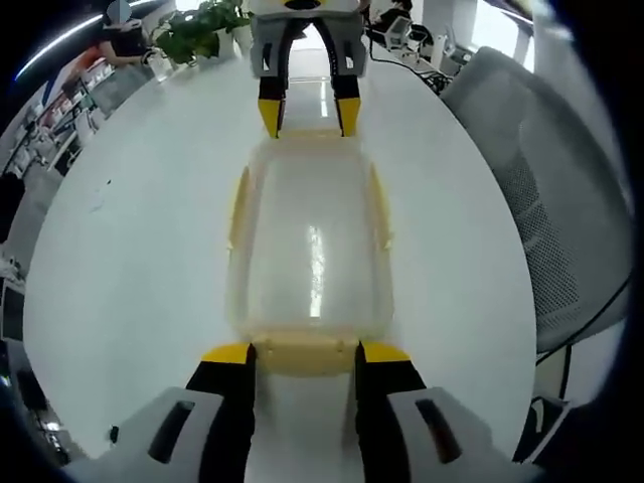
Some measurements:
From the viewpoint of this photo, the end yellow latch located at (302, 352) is 11.4 cm away.
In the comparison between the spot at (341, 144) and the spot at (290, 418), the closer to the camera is the spot at (290, 418).
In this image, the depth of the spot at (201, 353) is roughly 12.9 cm.
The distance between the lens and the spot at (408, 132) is 22.2 cm.
